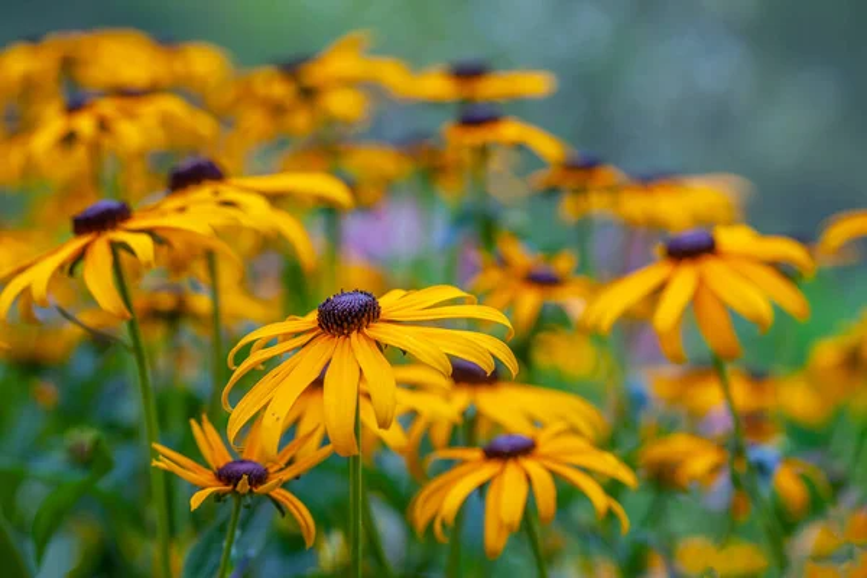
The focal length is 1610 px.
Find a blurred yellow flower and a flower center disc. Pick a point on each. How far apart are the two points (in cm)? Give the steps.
Blurred yellow flower: pixel (710, 286), depth ≈ 48.8 cm
Flower center disc: pixel (347, 312), depth ≈ 40.8 cm
Difference in the image plane ≈ 10.6 cm
Depth difference = 48.8 - 40.8 = 8.0 cm
Straight-line distance = √(difference in the image plane² + depth difference²) = √(10.6² + 8.0²) = 13.3 cm
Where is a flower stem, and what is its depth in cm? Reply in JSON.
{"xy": [749, 474], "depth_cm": 50.0}
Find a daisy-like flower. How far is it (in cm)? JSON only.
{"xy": [359, 357], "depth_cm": 39.8}
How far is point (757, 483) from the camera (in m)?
0.504
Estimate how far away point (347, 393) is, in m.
0.389
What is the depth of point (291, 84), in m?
0.664
